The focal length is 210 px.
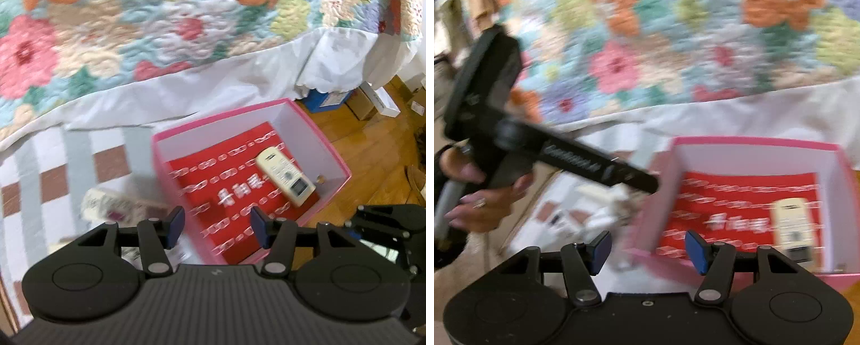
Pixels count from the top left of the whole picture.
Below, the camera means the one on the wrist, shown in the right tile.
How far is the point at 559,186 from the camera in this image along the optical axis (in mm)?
555

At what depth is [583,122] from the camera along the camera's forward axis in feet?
1.838

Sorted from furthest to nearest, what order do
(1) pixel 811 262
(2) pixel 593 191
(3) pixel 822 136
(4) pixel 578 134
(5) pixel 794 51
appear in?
(4) pixel 578 134
(2) pixel 593 191
(3) pixel 822 136
(5) pixel 794 51
(1) pixel 811 262

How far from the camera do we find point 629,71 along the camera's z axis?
465mm

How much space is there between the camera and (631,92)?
49.1 centimetres

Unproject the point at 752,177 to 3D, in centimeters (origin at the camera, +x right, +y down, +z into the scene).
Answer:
(18.4, 0.6, 33.5)

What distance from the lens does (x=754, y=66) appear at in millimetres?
276

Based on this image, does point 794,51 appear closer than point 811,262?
No

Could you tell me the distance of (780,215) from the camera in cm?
26.7

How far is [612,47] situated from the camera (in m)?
0.450

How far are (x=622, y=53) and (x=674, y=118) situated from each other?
0.671ft

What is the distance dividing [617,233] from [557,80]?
42.9 cm

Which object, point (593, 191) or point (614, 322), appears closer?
point (614, 322)

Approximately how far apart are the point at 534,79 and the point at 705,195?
0.536 meters

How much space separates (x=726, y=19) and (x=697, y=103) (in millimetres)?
200

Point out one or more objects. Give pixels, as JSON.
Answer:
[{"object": "box", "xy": [849, 173]}]

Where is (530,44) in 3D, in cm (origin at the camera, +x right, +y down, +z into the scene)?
(-32.6, -37.4, 44.4)

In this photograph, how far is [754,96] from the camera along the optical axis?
33.2cm
